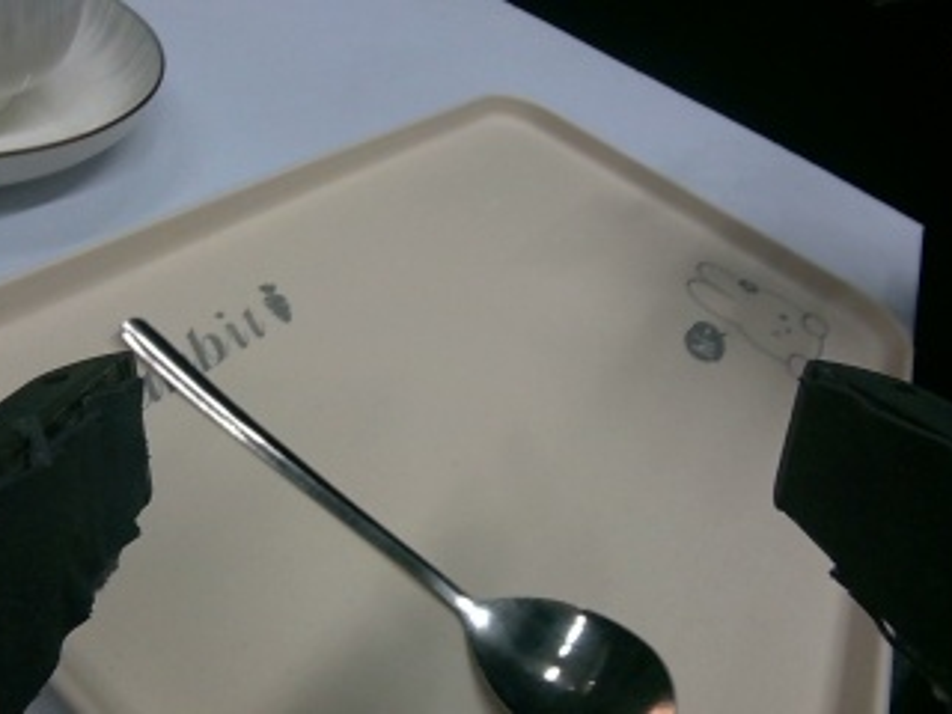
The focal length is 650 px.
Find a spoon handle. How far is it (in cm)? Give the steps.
Pixel: (144, 340)
Edge pixels: (124, 324), (462, 611)
Apparent size = sqrt((462 - 124)**2 + (611 - 324)**2) = 443 px
Real size ~ 13.4 cm
Distance from the camera = focal length * real size / apparent size = 650 * 13.4 / 443 = 19.7 cm
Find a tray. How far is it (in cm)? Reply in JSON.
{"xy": [504, 328], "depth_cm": 26.0}
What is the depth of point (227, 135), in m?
0.30
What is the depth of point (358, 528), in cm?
18.0
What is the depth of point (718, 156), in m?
0.46
